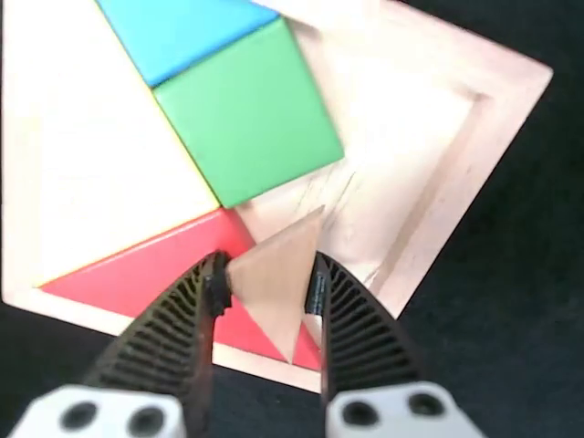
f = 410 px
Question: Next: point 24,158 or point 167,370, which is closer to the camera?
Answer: Point 167,370

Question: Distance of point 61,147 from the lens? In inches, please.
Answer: 4.4in

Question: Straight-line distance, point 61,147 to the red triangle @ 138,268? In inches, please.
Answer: 1.6in

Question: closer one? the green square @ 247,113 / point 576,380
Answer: The green square @ 247,113

